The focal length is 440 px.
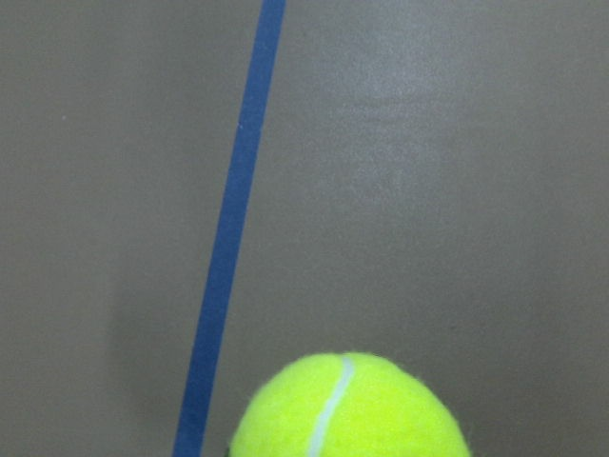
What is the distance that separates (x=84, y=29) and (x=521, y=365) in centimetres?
23.3

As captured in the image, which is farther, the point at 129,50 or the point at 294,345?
the point at 129,50

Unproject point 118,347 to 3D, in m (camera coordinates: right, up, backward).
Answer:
(-0.073, -0.047, -0.171)

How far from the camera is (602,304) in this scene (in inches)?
6.87

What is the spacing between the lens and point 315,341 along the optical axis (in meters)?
0.171

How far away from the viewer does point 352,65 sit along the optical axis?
7.62 inches

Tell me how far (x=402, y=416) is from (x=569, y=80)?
168 mm

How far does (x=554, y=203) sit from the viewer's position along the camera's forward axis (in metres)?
0.182

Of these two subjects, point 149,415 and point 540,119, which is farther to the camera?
point 540,119

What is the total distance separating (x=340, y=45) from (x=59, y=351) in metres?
0.173

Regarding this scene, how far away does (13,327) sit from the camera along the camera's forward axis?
0.566ft

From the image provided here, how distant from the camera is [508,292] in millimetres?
175

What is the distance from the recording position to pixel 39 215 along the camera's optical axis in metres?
0.181

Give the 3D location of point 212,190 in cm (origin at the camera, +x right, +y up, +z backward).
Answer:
(-3.8, 1.5, -18.3)

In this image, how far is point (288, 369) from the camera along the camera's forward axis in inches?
5.08

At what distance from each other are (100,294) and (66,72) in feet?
0.325

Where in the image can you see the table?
[381, 267]
